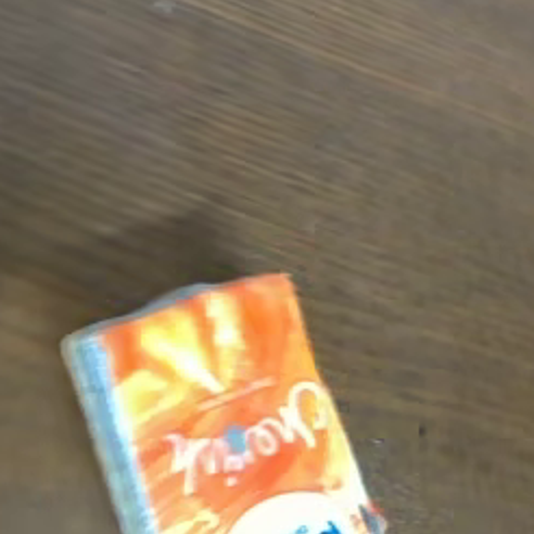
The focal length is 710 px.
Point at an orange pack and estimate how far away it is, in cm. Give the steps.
Position in the image: (250, 524)
Edge pixels: (115, 504), (338, 419)
Size in the image = sqrt((338 - 115)^2 + (504 - 419)^2) = 239 px
Physical size ≈ 5.5 cm
Distance from the camera = focal length * physical size / size in the image = 710 * 5.5 / 239 = 16.3 cm
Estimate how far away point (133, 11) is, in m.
0.192
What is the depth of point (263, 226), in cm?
19.4
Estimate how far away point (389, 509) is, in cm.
19.3
